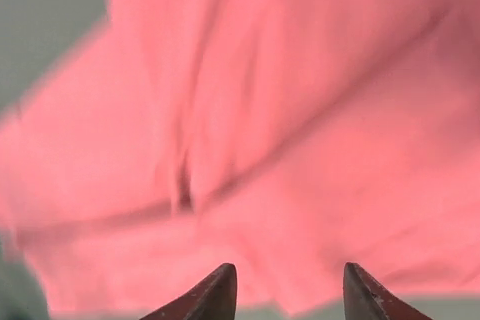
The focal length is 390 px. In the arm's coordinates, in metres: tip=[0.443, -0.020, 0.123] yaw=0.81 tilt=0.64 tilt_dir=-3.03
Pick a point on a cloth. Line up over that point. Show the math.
Cloth: at (286, 127)
Spot straight below the gripper: (376, 182)
Offset right in the picture ≈ -0.060 m
Offset up in the picture ≈ 0.024 m
Picture right, in the arm's axes = (cos(yaw), sin(yaw)) = (cos(0.81), sin(0.81)) = (0.689, 0.724)
Picture up, in the arm's axes = (-sin(yaw), cos(yaw)) = (-0.724, 0.689)
Move = offset right × picture right + offset up × picture up = -0.060 × (0.689, 0.724) + 0.024 × (-0.724, 0.689) = (-0.059, -0.027) m
New position = tip + move = (0.443, -0.020) + (-0.059, -0.027) = (0.384, -0.047) m
Length of the move = √((-0.059)² + (-0.027)²) = 0.065 m
Lined up to begin with (within 0.02 m)? 0.065 ≥ 0.02, so no
